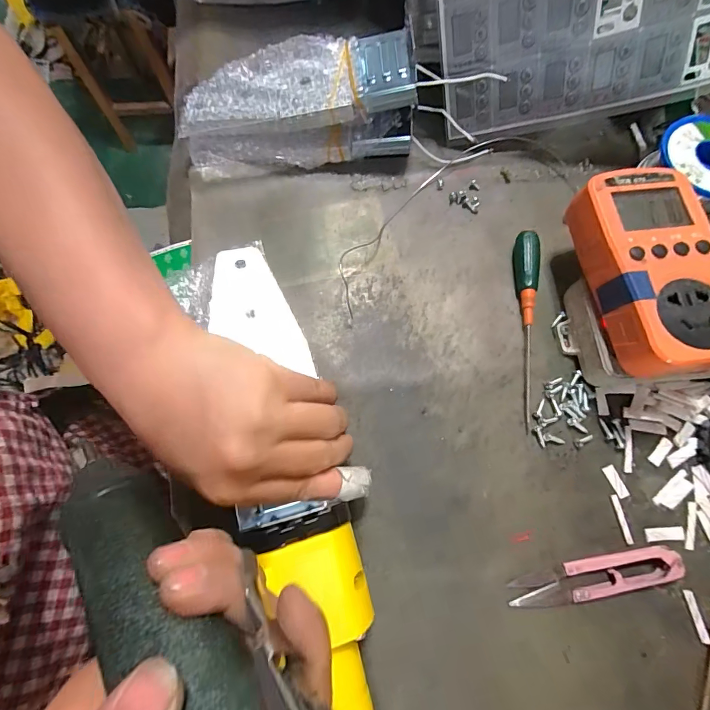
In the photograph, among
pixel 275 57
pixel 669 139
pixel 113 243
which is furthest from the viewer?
pixel 275 57

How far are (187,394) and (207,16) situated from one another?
1.344 feet

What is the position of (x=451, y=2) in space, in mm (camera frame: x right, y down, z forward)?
(66, -242, 268)

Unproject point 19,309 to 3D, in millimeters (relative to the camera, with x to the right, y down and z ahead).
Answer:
(-896, -121, 1044)

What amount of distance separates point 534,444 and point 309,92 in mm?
296

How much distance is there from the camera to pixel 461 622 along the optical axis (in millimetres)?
229

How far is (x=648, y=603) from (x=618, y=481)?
0.229ft

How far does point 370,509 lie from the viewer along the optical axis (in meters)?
0.249

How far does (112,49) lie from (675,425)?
1.670 m

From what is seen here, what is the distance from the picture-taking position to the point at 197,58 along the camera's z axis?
0.386m

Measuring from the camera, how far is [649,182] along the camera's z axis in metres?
0.243

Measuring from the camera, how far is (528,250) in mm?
287

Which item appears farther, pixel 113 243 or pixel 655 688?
pixel 655 688

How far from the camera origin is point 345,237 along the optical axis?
299 mm

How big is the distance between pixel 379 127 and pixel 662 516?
1.080 feet

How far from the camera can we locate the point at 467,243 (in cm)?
30.6

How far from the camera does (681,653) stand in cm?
22.8

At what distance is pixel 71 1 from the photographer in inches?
32.97

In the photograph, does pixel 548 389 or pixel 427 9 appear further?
pixel 427 9

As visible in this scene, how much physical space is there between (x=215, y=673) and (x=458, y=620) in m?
0.165

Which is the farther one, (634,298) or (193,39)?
(193,39)

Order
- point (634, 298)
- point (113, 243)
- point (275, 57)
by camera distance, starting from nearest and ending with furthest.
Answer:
point (113, 243), point (634, 298), point (275, 57)

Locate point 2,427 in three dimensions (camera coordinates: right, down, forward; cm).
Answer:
(-17.7, 3.6, 19.7)
